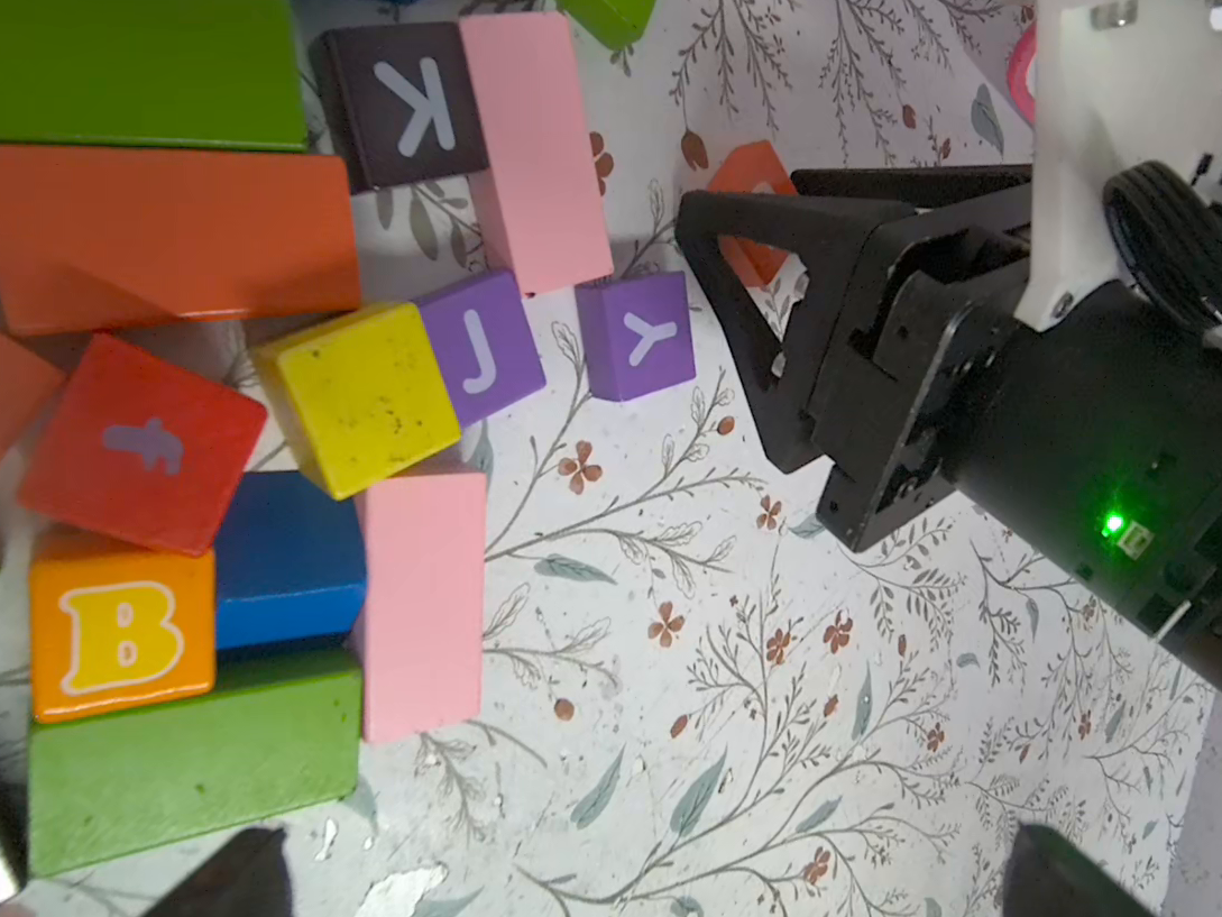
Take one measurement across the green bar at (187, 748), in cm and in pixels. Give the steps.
True size ≈ 2.9 cm
Opposite edges: (175, 701), (210, 830)
Size in pixels = √((210 − 175)² + (830 − 701)²) = 134 px
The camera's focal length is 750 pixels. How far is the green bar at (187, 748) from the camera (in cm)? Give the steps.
Depth = focal length × true size / size in pixels = 750 × 2.9 / 134 = 16.2 cm
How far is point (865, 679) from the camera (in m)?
0.326
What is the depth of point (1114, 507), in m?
0.141
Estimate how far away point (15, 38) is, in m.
0.124
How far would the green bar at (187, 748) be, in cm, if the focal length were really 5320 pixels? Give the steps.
Depth = focal length × true size / size in pixels = 5320 × 2.9 / 134 = 115.1 cm
